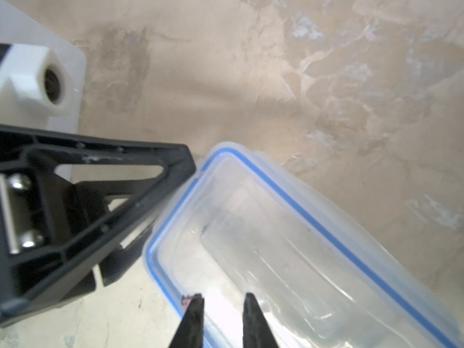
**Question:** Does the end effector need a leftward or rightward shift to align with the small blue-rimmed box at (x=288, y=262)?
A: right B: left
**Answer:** A

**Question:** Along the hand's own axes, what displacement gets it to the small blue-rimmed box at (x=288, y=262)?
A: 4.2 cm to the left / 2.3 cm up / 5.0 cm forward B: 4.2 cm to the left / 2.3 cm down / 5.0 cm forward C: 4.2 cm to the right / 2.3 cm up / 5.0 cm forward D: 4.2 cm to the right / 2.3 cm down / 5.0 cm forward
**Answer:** D

